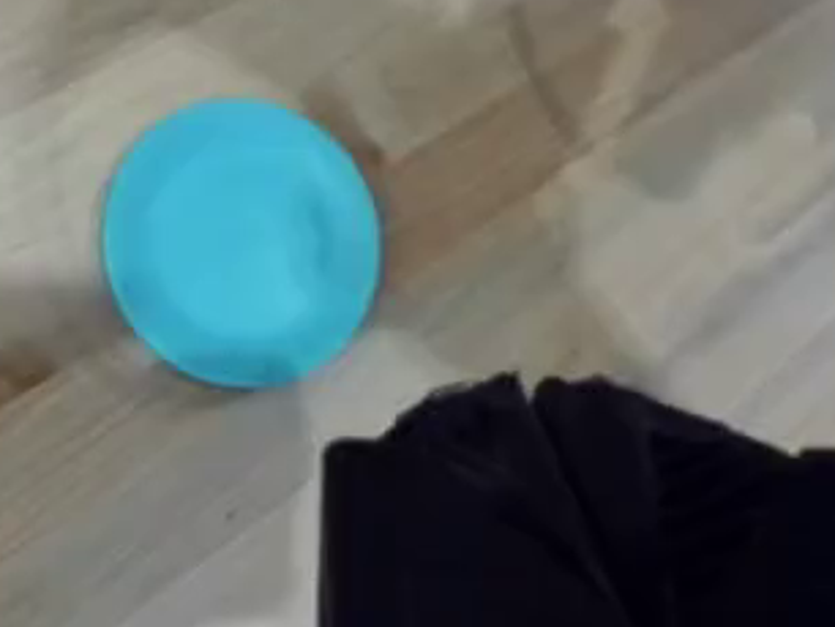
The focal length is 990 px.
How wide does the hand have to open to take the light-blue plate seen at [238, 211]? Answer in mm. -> 114 millimetres
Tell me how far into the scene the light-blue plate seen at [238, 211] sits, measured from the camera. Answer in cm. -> 39.6 centimetres
